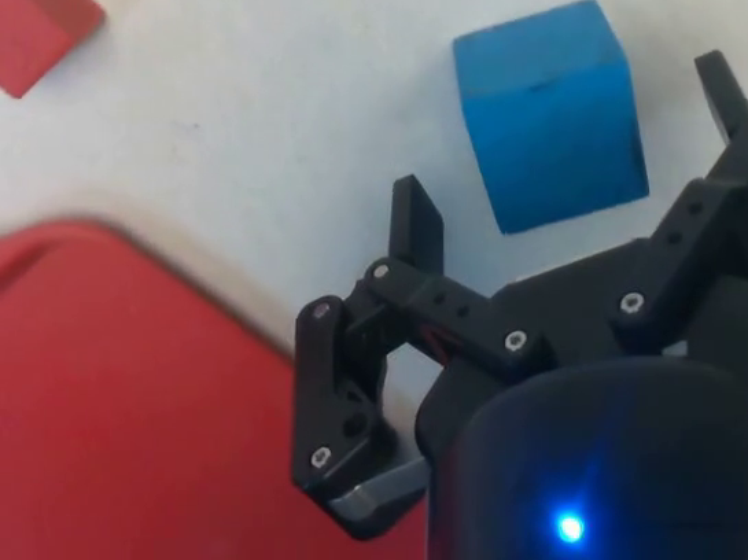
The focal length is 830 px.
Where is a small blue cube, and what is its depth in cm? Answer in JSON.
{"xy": [544, 78], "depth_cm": 23.2}
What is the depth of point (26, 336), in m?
0.340
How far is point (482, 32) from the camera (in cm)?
27.3
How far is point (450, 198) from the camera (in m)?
0.314
